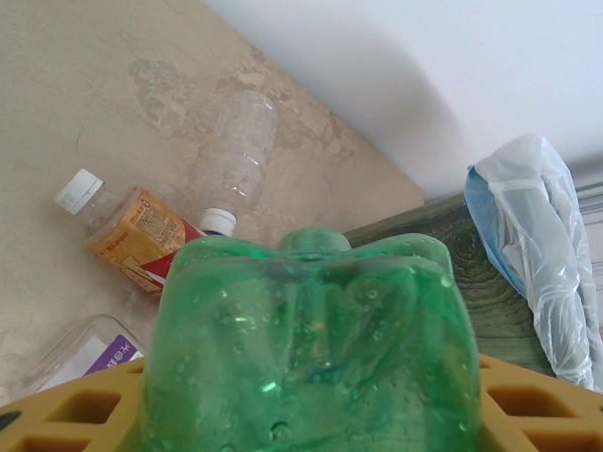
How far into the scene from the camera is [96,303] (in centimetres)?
29.0

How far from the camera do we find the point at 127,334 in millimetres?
263

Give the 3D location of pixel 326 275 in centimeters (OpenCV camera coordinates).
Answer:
(0.4, 0.8, 6.4)

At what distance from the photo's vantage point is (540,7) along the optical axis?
46.8 centimetres

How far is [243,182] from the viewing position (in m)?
0.43

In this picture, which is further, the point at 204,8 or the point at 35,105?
the point at 204,8

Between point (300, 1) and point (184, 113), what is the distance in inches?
8.53

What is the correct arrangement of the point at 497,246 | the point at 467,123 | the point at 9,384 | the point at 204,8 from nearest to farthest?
the point at 9,384 → the point at 497,246 → the point at 204,8 → the point at 467,123

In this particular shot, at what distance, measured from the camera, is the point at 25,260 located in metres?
0.26

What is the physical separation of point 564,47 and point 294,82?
1.214ft

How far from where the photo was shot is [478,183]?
0.36m

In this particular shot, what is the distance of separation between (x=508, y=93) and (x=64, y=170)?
0.61 metres

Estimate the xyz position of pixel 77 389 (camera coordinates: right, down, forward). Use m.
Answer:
(-0.040, 0.029, 0.070)

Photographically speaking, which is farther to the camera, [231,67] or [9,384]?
[231,67]

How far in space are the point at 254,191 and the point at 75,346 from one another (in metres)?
0.24

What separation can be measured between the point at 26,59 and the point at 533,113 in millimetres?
689

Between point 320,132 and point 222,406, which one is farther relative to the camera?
point 320,132

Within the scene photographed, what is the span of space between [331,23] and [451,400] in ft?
1.75

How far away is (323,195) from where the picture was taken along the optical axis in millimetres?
560

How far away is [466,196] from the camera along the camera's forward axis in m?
0.36

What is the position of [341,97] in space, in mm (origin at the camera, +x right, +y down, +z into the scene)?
(64, -207, 629)

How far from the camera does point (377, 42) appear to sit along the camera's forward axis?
530 millimetres

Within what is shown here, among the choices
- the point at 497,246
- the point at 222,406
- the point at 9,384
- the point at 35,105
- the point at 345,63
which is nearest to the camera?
the point at 222,406
